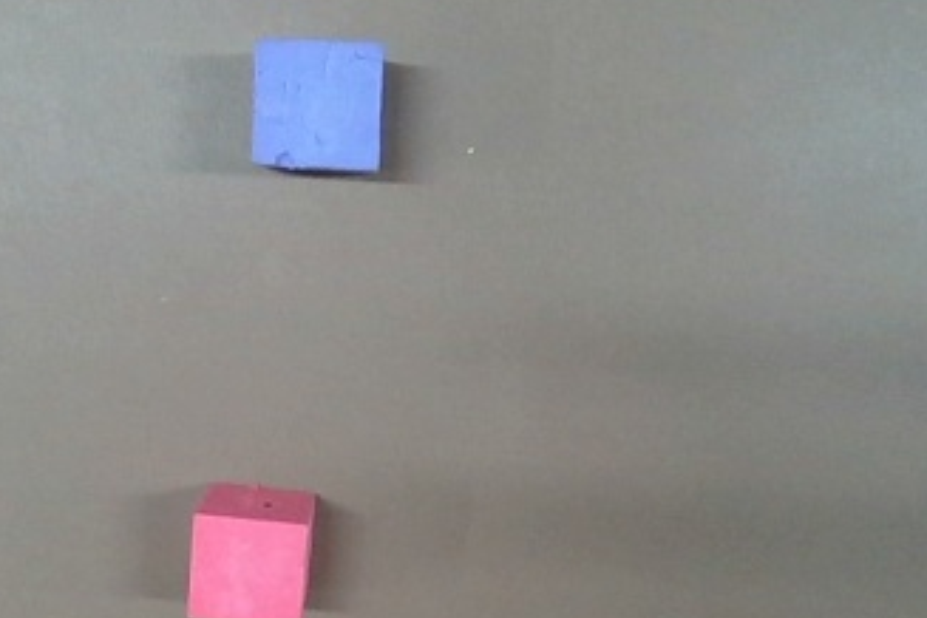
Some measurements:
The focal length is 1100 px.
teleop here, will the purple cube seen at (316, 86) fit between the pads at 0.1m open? Yep.
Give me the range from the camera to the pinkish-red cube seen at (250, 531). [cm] Approximately 57.1cm.
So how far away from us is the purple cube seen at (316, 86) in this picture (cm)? Approximately 52.3cm.
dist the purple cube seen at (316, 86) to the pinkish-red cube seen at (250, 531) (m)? Approximately 0.225m.
